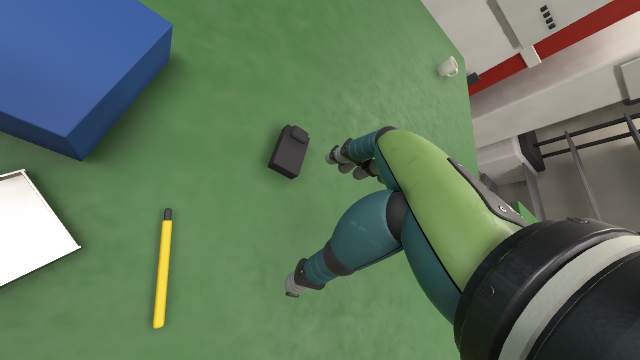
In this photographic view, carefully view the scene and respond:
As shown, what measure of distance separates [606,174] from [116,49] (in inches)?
170.58

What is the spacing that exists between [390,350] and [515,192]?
12.771 ft

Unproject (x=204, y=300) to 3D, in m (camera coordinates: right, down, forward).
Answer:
(-0.172, 0.179, 0.336)

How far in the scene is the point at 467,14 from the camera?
1.89 m

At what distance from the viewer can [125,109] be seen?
0.34 m

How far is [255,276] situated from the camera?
38.7 centimetres

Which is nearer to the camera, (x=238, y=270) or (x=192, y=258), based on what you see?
(x=192, y=258)

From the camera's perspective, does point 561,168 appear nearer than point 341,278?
No

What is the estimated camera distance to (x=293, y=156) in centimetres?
46.4

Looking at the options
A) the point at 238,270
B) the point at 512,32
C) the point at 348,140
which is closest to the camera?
the point at 348,140

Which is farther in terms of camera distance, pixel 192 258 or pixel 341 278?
pixel 341 278

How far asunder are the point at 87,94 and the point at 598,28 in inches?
132.22

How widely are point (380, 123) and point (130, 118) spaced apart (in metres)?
0.64

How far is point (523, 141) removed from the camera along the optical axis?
2922mm

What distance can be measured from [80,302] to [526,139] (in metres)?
4.00

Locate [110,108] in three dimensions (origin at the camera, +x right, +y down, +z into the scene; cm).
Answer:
(-27.2, -9.3, 29.4)

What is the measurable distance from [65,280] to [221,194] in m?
0.20

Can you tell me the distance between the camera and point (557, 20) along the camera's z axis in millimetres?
1742

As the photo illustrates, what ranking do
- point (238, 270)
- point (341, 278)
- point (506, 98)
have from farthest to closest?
point (506, 98), point (341, 278), point (238, 270)

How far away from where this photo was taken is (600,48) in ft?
6.88

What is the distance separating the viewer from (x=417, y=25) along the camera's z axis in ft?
3.95

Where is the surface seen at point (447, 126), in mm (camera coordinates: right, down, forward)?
(605, -254, 1072)

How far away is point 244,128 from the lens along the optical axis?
0.45 meters
